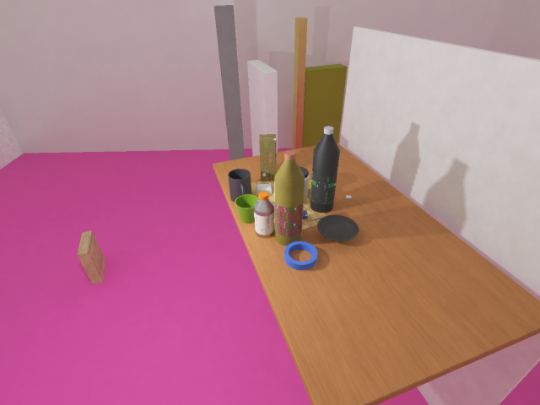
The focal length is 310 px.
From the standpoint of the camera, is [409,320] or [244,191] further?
[244,191]

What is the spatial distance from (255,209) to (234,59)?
1.687 metres

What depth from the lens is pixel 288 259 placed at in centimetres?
92.4

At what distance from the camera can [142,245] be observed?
231.8cm

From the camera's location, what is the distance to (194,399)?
144.8 cm

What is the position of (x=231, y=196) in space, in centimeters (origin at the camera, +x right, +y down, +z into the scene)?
(-14.9, -2.5, 120.5)

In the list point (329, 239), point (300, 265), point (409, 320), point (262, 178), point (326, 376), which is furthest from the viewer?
point (262, 178)

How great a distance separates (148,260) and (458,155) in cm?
197.1

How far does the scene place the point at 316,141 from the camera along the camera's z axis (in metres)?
2.908

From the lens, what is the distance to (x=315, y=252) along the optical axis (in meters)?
0.945

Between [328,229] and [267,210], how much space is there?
0.234m

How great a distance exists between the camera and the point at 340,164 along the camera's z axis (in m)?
1.450

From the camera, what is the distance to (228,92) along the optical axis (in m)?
2.387

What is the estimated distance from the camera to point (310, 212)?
1149 mm

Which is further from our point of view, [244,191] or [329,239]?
[244,191]

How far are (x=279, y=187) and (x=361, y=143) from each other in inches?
30.18

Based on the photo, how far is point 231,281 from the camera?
2.019 m

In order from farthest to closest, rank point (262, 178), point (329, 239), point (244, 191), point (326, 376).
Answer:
point (262, 178)
point (244, 191)
point (329, 239)
point (326, 376)

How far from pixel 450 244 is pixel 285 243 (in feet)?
1.737

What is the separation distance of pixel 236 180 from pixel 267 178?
0.213 meters

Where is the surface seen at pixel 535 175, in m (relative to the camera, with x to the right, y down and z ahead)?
(0.678, -0.070, 0.792)

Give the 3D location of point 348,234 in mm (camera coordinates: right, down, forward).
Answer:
(262, 106, 1041)

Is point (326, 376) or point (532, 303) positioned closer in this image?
point (326, 376)
